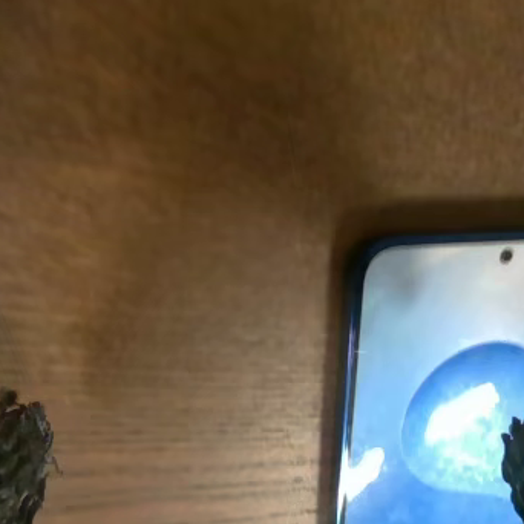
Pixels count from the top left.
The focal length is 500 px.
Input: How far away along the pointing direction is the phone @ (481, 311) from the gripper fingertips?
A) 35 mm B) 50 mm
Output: A) 35 mm
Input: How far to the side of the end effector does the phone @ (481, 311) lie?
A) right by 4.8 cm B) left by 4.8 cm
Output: A) right by 4.8 cm
